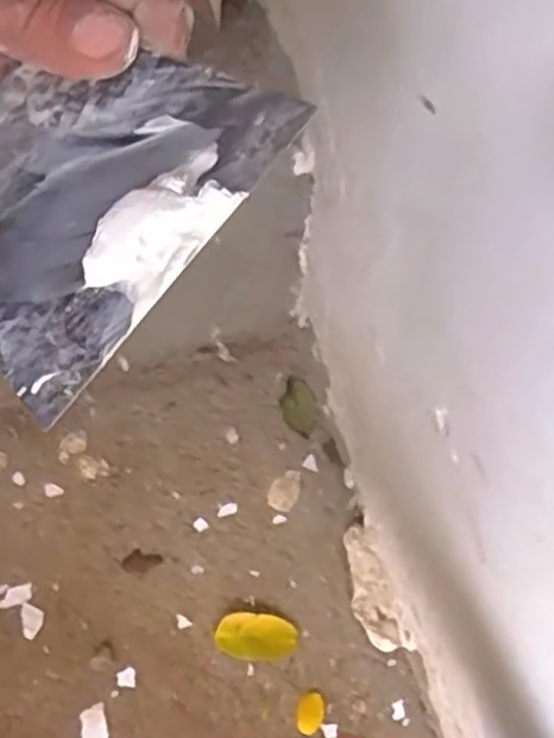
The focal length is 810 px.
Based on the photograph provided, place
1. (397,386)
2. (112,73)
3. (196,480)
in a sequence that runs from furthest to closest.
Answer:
1. (196,480)
2. (397,386)
3. (112,73)

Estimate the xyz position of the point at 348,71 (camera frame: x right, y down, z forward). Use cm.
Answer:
(3.8, -15.7, 43.3)

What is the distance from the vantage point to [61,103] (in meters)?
0.23

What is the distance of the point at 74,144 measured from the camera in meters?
0.22

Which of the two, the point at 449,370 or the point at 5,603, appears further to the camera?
the point at 5,603

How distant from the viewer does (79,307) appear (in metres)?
0.20

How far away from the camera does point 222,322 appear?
26.03 inches

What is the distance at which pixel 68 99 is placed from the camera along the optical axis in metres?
0.23

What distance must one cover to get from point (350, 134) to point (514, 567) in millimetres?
248

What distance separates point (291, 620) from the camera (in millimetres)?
574

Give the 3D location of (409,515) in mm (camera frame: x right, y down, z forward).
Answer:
(83, 91, 502)

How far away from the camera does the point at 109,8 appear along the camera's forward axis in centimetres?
22.2

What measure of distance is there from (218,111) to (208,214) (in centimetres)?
3.2

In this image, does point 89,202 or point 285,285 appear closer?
point 89,202

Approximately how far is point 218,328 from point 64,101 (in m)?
0.44

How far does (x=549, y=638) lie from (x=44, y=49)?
301 millimetres

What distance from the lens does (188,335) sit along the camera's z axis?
661 millimetres

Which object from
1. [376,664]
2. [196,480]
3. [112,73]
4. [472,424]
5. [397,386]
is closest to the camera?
[112,73]

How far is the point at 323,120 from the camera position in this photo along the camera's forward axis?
500 mm

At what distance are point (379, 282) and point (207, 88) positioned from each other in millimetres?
254

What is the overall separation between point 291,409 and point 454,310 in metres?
0.29

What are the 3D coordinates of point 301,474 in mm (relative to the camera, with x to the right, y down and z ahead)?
(19, 83, 629)

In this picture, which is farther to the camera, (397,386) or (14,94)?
(397,386)
